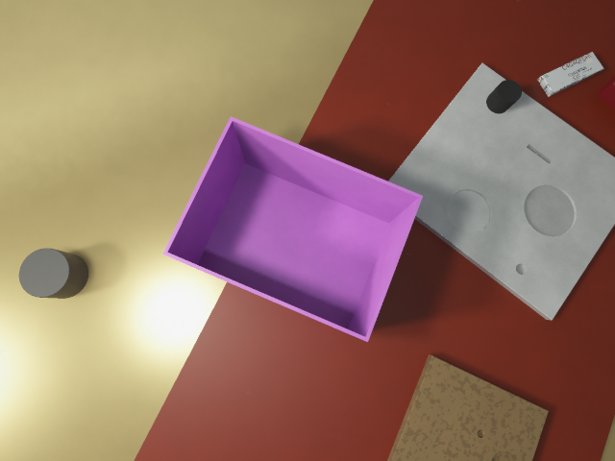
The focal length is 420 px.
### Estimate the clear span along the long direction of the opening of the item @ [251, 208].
5.6 inches

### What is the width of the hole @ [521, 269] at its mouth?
0.4 inches

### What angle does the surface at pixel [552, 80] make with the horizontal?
1°

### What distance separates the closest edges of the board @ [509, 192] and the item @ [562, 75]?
0.7 inches

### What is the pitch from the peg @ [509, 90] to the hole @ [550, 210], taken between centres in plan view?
4.4 inches

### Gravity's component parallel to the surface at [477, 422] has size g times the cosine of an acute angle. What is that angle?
90°

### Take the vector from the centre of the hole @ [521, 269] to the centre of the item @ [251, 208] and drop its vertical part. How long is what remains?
7.9 inches

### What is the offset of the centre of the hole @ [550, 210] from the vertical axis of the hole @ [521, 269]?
2.5 inches

